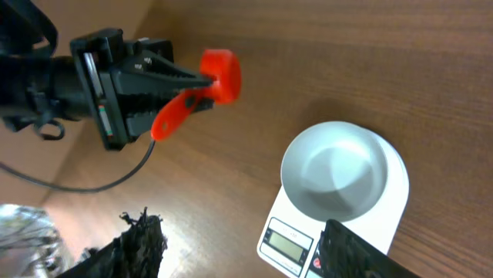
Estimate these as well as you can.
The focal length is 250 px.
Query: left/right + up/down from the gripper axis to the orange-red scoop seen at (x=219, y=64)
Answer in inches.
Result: Left 0.9 inches; up 1.5 inches
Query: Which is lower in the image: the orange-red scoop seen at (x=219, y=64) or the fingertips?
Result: The fingertips
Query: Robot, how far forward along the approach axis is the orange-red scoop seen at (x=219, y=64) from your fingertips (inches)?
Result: 6.5 inches
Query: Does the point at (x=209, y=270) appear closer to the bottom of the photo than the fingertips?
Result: Yes
